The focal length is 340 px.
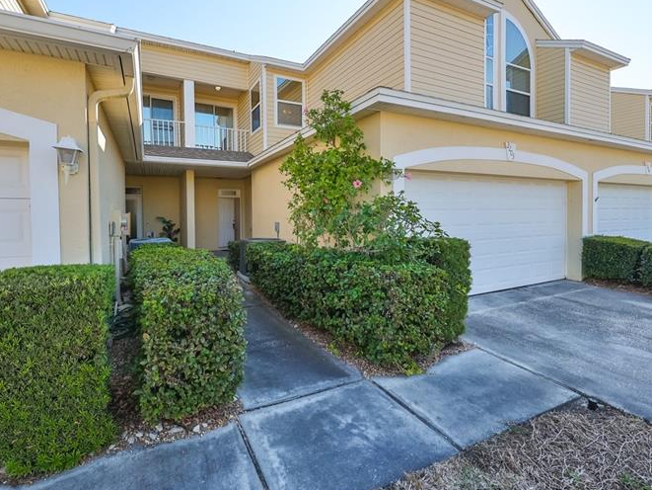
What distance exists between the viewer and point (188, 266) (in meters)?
3.36

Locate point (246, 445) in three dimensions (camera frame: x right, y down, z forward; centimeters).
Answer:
(-63, 149, 263)

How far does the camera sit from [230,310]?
2.84 metres

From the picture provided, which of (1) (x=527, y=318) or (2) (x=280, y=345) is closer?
(2) (x=280, y=345)

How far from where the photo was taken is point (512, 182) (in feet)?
23.9

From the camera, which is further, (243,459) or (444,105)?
(444,105)

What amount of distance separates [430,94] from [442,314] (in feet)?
15.2

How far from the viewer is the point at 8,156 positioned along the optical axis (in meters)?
2.98

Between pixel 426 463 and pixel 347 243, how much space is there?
9.35ft

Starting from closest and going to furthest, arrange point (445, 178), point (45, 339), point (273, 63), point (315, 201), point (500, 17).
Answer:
point (45, 339), point (315, 201), point (445, 178), point (500, 17), point (273, 63)

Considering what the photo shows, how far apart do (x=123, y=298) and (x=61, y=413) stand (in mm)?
4505

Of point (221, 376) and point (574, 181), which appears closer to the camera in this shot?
point (221, 376)

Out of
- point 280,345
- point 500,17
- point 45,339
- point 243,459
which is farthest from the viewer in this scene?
point 500,17

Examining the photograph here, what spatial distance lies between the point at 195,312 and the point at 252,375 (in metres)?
1.29

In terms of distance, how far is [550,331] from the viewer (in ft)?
17.7

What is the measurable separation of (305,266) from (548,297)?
5.02 meters

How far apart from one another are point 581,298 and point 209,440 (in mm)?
7187

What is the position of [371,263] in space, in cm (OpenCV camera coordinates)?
(49, 20, 425)

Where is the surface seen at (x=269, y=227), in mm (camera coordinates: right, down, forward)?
(-1667, -521, 9351)

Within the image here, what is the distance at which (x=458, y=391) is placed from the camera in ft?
11.7

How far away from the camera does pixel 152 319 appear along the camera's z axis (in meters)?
2.50

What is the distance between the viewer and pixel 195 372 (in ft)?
8.88

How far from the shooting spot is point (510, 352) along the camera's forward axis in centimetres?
458
